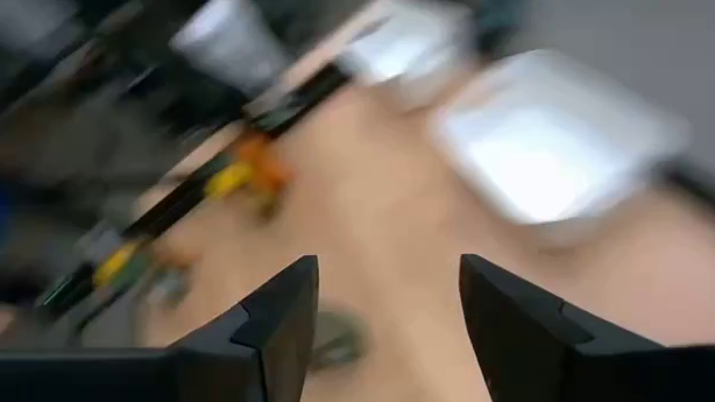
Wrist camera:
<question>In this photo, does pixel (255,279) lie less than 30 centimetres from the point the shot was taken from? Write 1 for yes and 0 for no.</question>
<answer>0</answer>
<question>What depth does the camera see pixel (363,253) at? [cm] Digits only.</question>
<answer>50.4</answer>
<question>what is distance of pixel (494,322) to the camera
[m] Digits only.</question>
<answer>0.084</answer>
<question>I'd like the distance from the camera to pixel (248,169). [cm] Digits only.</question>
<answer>57.7</answer>
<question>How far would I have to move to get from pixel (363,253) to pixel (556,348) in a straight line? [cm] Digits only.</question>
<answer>44.5</answer>
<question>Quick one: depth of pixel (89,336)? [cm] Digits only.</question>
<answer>72.6</answer>
